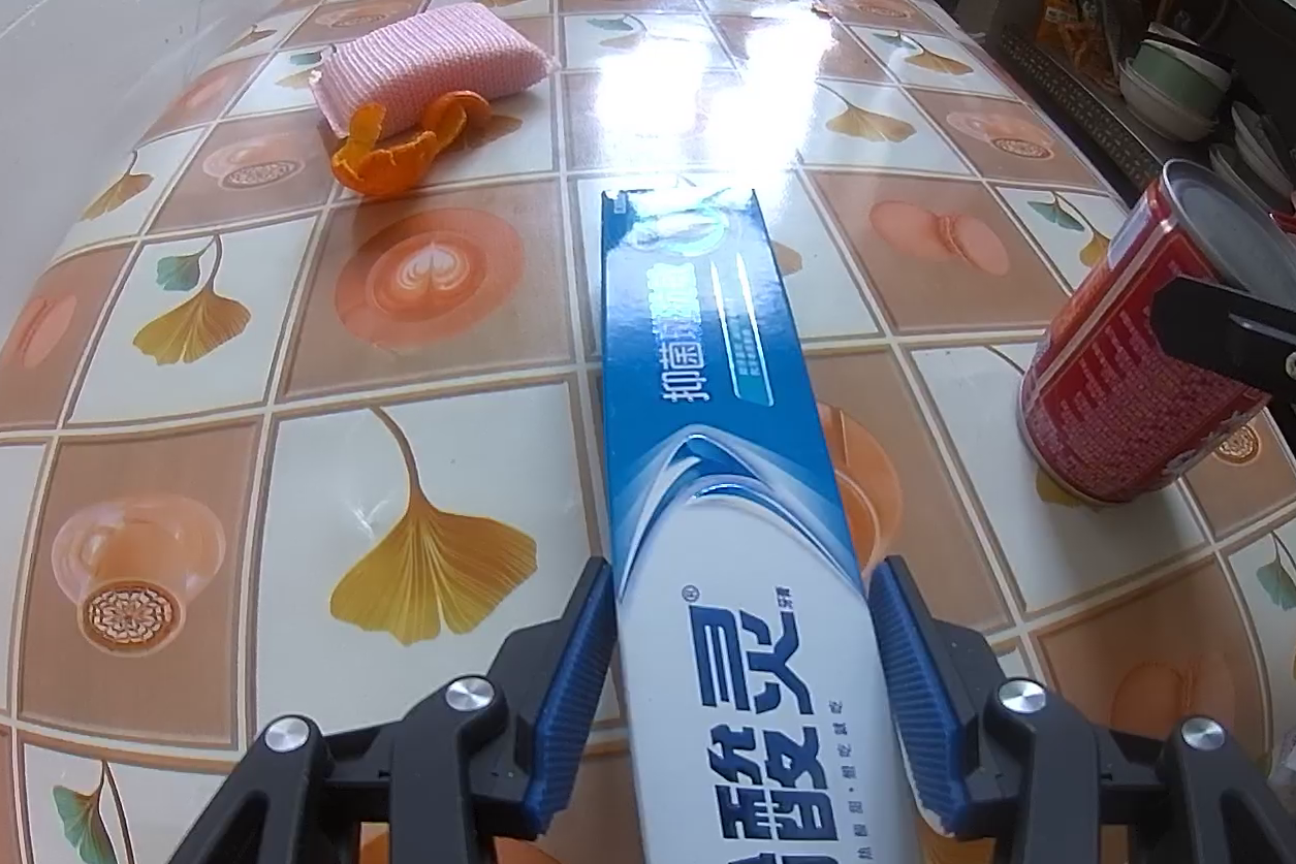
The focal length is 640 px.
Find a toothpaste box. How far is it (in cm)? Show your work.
Position in the image: (726, 513)
Edge pixels: (616, 625), (864, 581)
Size in the image = √((864 − 616)² + (625 − 581)²) = 252 px
Real size ≈ 4.4 cm
Depth = focal length × real size / size in the image = 640 × 4.4 / 252 = 11.2 cm
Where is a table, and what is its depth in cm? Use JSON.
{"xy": [220, 307], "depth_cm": 16.3}
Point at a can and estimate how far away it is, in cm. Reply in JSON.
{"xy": [1149, 358], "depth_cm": 13.0}
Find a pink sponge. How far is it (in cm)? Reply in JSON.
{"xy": [427, 64], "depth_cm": 21.4}
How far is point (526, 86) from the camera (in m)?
0.25
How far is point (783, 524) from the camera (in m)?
0.12
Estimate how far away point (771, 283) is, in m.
0.15
